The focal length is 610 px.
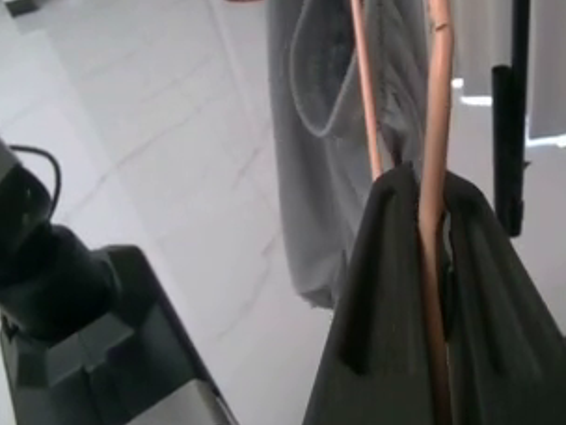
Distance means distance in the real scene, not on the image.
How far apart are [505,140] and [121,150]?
1700mm

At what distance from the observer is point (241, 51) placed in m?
2.643

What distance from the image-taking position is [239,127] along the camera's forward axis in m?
2.199

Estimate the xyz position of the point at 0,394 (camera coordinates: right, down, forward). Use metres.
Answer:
(-0.640, 0.418, 1.480)

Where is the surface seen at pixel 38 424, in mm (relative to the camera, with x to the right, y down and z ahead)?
(-196, 171, 517)

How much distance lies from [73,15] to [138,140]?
1.459 meters

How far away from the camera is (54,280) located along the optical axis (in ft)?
1.752

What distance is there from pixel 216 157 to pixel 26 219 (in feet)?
5.243

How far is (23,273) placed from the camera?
0.518 metres

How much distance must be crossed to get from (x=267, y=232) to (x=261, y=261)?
11.0 cm

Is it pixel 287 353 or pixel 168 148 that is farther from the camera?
pixel 168 148

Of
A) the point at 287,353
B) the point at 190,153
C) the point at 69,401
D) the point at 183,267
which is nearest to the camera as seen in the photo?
the point at 69,401

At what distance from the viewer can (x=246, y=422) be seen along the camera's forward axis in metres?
1.309

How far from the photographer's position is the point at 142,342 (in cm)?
54.5

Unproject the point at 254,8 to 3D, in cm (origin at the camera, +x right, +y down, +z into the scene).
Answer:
(-13.2, -99.1, 294.8)

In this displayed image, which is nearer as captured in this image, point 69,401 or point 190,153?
point 69,401

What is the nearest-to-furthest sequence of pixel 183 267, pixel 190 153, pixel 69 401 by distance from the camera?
pixel 69 401
pixel 183 267
pixel 190 153

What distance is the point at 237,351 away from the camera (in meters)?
1.460

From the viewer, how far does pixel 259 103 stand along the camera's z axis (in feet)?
7.492

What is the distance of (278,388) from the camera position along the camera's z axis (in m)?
1.354

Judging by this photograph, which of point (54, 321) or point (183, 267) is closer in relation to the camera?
point (54, 321)

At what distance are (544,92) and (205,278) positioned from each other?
110.7cm

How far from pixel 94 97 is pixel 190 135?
2.016 ft
